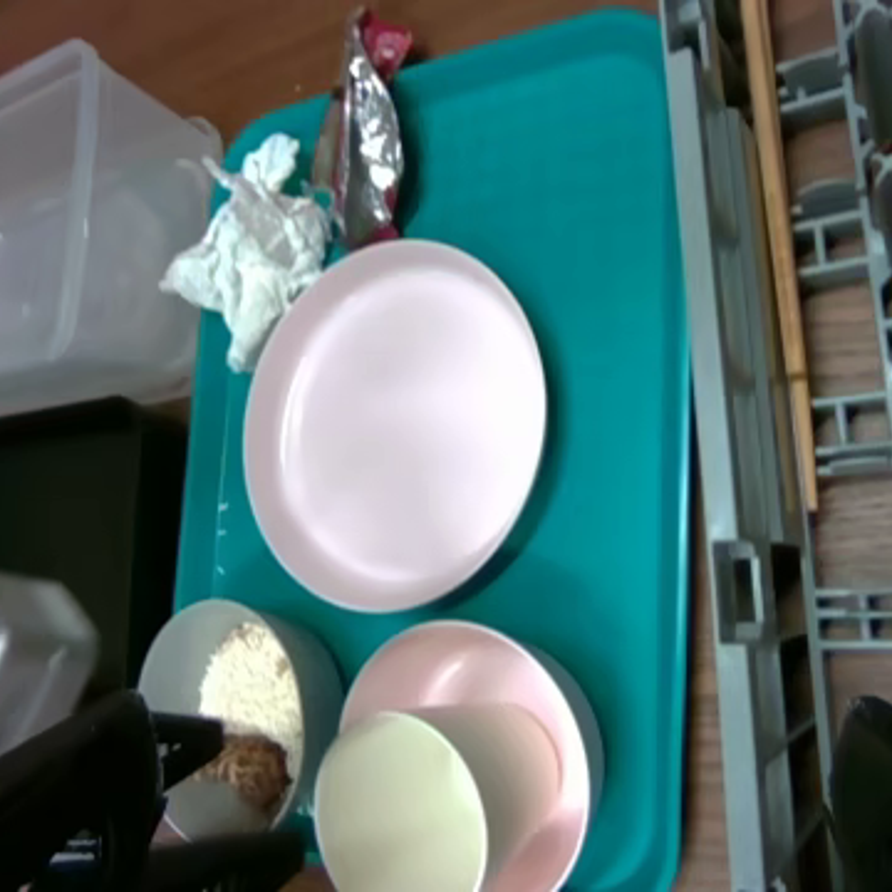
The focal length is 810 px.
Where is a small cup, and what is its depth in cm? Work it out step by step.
Pixel: (439, 776)
Endpoints: (315, 797), (556, 797)
Span in pixels = 556 − 315 = 241 px
Real span ≈ 9.0 cm
Distance = focal length × real span ÷ span in pixels = 810 × 9.0 ÷ 241 = 30.2 cm
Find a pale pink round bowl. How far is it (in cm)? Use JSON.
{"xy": [452, 660], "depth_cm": 35.0}
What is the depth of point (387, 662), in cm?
34.9
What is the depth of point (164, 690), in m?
0.431
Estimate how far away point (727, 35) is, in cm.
31.8
